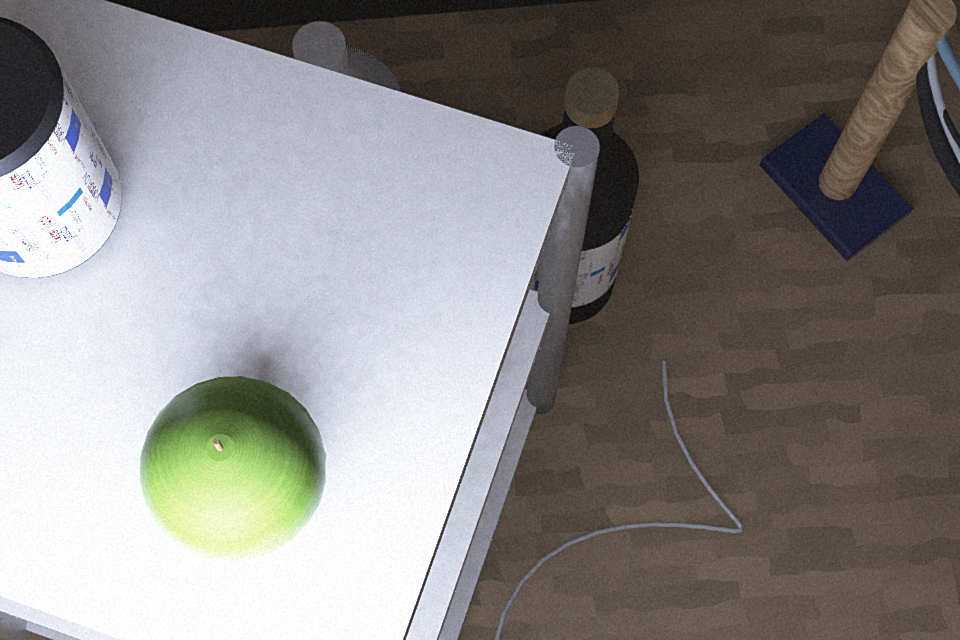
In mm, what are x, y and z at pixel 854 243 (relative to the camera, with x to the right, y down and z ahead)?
(281, -57, 1128)

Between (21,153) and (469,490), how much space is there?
1.194 feet

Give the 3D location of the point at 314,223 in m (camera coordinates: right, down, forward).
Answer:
(-0.075, -0.044, 0.684)

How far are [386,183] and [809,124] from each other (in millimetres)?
565

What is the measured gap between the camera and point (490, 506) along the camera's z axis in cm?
106.2

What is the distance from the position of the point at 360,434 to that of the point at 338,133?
0.475 feet

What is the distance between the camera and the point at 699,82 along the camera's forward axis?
118.9 centimetres

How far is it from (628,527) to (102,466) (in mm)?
509

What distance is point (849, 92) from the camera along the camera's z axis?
3.891ft

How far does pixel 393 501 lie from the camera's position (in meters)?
0.642

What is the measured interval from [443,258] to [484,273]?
20 mm

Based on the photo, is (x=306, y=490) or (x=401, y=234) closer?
(x=306, y=490)

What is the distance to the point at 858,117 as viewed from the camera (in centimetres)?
102.9

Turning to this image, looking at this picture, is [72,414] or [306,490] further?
[72,414]

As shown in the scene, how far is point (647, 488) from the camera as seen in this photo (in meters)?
1.083

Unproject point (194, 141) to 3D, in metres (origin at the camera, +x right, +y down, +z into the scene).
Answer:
(-0.132, -0.083, 0.697)

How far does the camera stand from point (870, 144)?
104.8 cm

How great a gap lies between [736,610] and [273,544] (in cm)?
54.1

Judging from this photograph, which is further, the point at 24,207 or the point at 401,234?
the point at 401,234

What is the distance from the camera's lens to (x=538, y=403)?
1.074 metres

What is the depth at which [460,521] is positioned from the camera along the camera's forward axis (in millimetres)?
849
